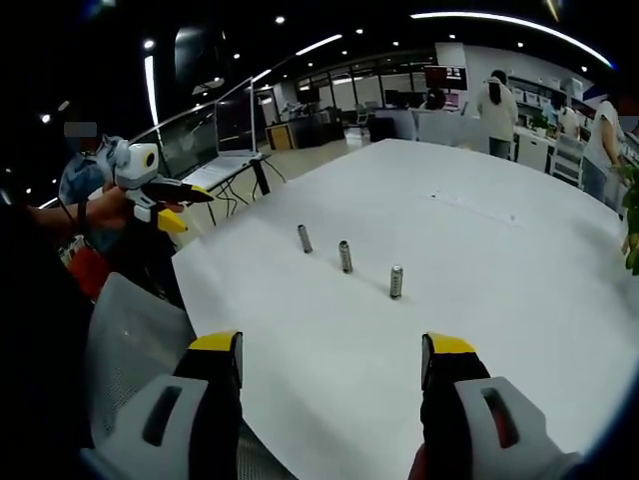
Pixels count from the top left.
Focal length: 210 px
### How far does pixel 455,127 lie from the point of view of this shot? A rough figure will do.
93 cm

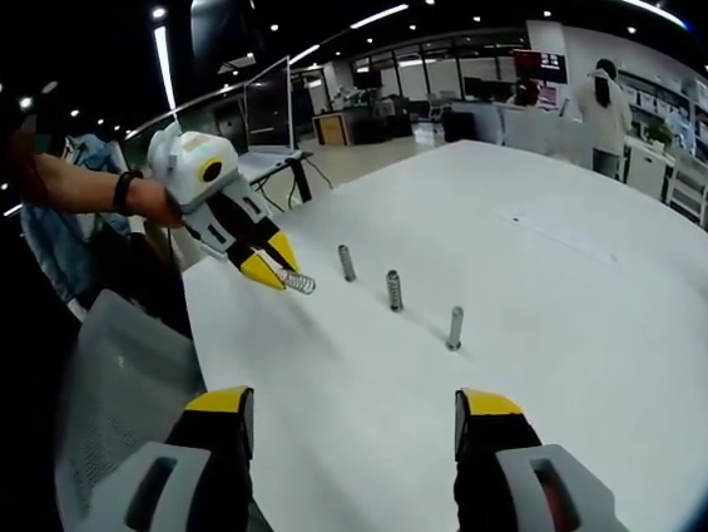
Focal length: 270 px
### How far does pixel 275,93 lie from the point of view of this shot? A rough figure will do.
52 cm

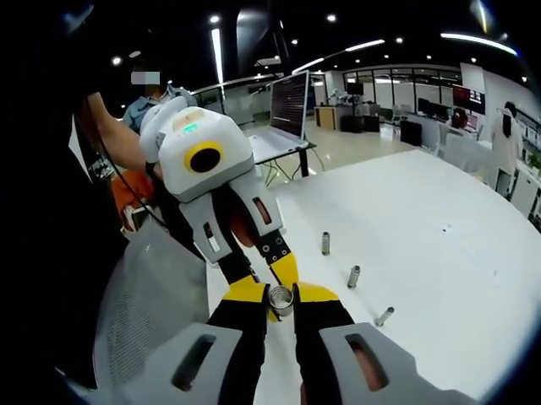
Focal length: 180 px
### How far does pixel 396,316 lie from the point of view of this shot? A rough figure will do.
20 cm

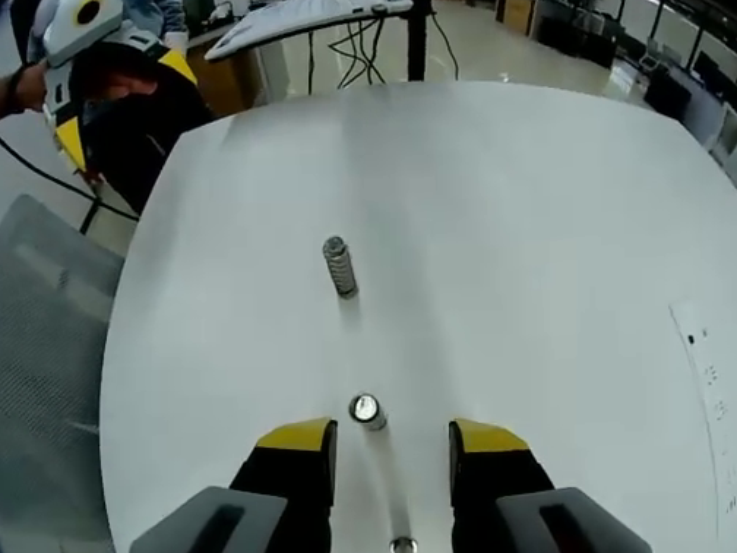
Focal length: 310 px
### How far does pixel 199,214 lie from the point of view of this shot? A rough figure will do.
30 cm

